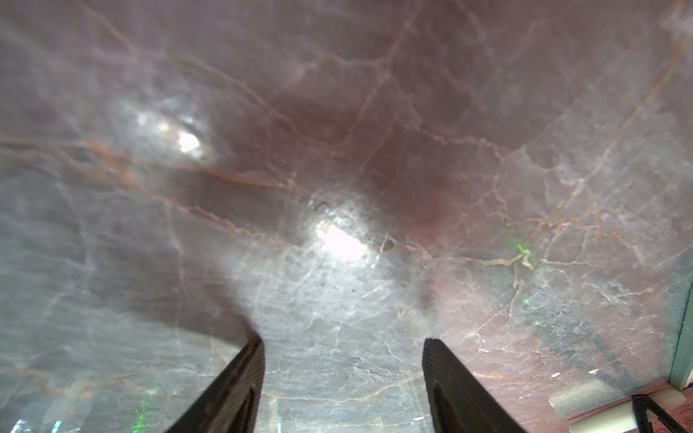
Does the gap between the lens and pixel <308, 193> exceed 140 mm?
nope

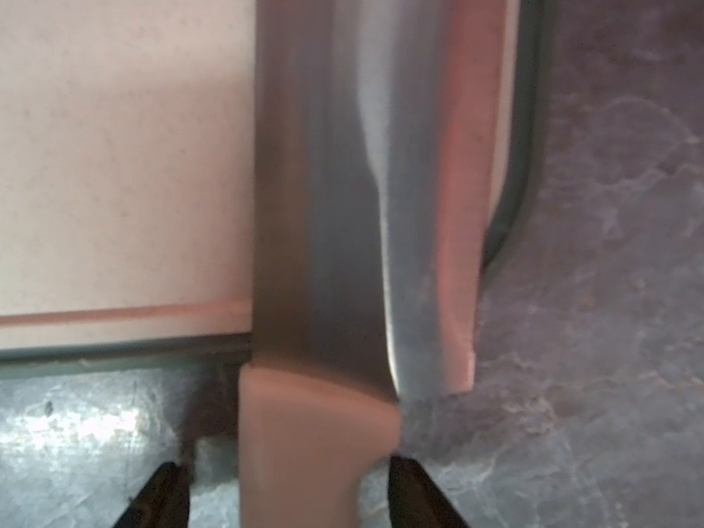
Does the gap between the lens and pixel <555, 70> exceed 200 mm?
nope

